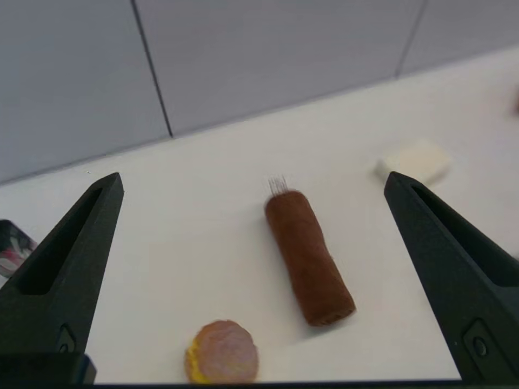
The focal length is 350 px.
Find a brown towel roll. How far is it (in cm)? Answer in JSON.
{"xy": [324, 297], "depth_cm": 36.2}
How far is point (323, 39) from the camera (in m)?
0.50
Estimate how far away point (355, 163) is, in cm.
51.5
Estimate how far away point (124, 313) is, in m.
0.42
